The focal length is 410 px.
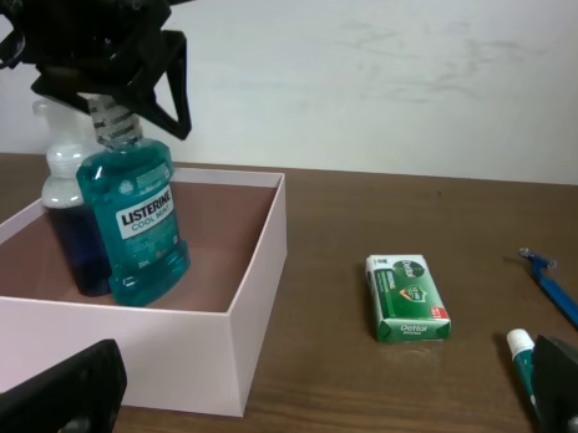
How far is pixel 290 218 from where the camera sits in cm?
49.6

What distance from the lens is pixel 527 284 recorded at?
376mm

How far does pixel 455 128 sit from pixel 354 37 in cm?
19.3

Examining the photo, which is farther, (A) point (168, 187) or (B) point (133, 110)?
(A) point (168, 187)

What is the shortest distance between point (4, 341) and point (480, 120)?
57.5cm

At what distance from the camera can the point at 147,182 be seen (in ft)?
1.046

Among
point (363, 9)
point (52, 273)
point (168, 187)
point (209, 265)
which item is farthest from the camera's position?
point (363, 9)

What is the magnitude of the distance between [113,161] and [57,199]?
64mm

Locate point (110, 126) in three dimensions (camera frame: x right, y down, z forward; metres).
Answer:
(-0.127, -0.065, 0.297)

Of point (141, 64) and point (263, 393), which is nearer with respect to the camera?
point (141, 64)

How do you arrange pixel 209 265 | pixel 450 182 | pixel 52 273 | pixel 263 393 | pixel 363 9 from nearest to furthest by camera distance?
1. pixel 263 393
2. pixel 52 273
3. pixel 209 265
4. pixel 363 9
5. pixel 450 182

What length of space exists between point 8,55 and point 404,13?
0.434 m

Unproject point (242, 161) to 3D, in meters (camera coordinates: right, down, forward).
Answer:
(-0.073, -0.088, 0.648)

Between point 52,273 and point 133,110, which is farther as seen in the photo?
point 52,273

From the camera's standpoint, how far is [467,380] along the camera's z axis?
0.286 metres

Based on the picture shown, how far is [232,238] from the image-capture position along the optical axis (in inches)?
16.86

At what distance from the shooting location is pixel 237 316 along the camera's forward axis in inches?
9.16

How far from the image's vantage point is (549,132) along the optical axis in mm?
545

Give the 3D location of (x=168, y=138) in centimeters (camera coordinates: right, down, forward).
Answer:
(-18.8, -12.3, 65.0)

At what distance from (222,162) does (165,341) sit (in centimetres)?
45.1

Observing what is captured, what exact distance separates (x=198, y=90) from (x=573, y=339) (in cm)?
54.7

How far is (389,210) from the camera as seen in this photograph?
0.513m

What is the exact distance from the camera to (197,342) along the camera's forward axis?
0.756ft
